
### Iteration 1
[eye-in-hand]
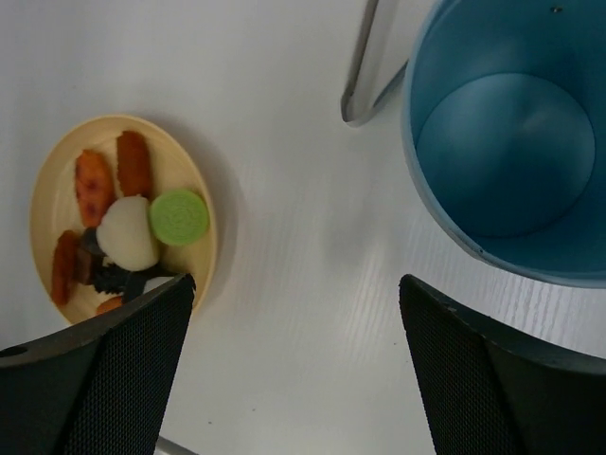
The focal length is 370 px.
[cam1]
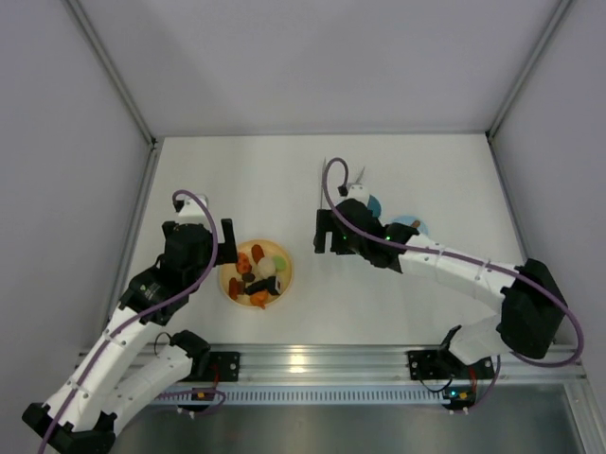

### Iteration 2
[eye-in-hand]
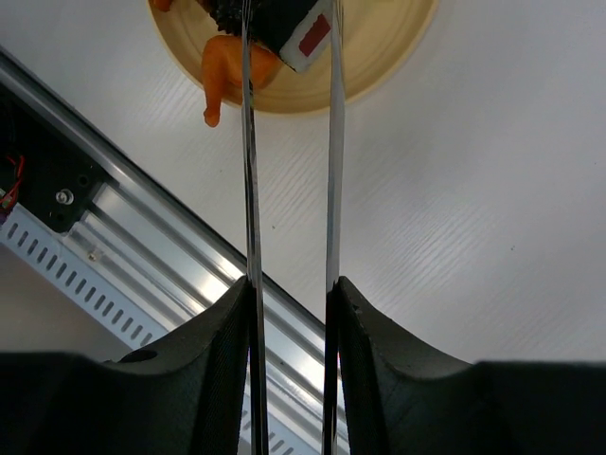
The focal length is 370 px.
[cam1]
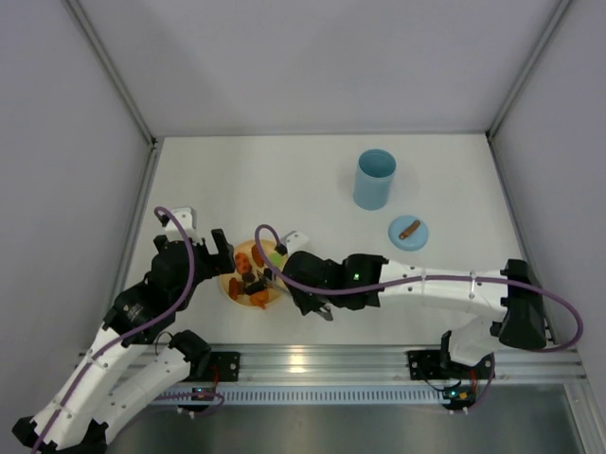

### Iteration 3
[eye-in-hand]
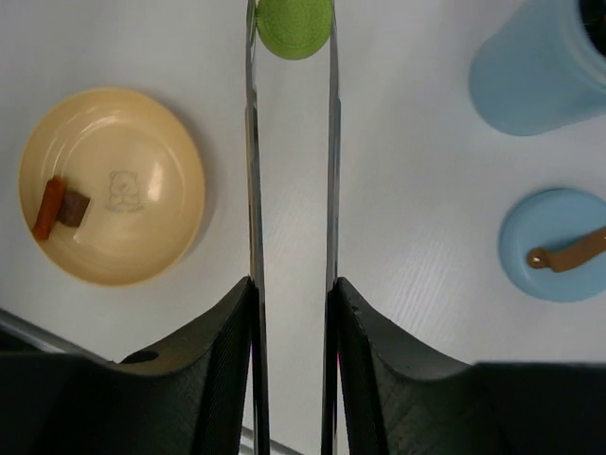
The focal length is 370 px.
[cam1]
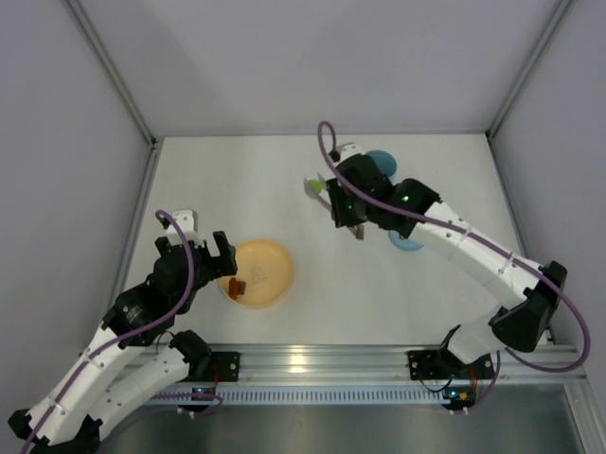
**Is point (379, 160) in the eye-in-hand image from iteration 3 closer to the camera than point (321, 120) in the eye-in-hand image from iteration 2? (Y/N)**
N.

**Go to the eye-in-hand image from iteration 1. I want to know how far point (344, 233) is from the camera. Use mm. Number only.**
275

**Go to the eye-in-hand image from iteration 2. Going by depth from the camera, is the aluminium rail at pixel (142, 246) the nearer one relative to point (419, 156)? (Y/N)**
N.

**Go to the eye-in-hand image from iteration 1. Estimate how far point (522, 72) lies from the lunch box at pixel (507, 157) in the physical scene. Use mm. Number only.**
51

